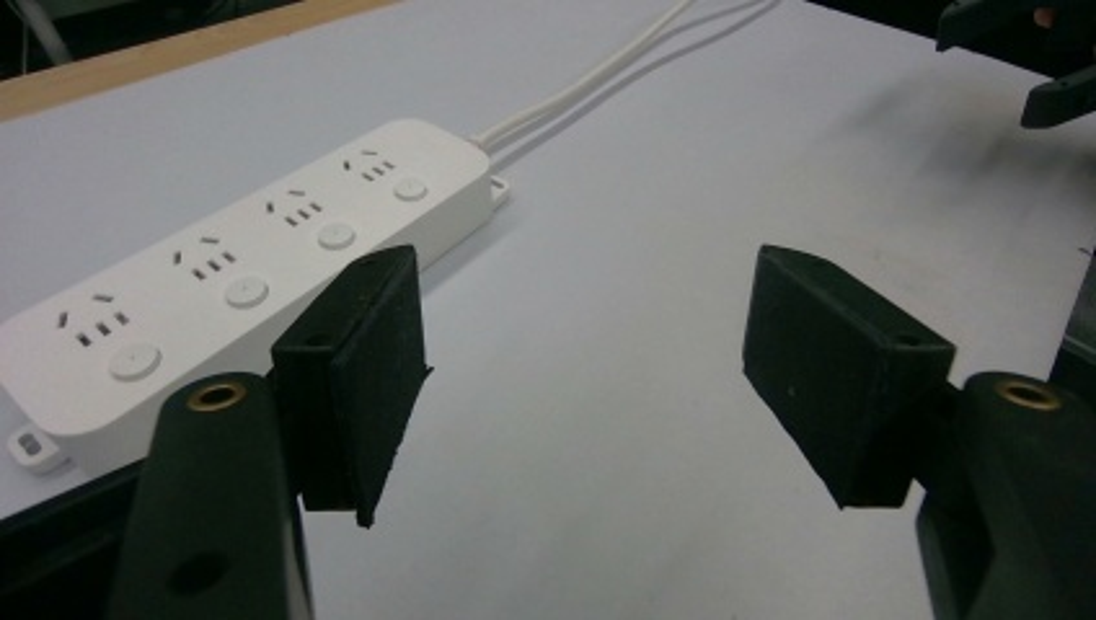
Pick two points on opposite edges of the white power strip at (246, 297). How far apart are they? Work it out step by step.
True size ≈ 19.2 cm
Endpoints: (27, 413), (486, 171)
Size in pixels = √((486 − 27)² + (413 − 171)²) = 519 px
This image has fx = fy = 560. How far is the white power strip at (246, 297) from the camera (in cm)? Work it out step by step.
Distance = focal length × true size / size in pixels = 560 × 19.2 / 519 = 20.7 cm
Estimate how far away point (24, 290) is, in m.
0.247
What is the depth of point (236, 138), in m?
0.331
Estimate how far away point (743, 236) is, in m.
0.300
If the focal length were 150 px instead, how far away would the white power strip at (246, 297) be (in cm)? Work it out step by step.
Distance = focal length × true size / size in pixels = 150 × 19.2 / 519 = 5.5 cm
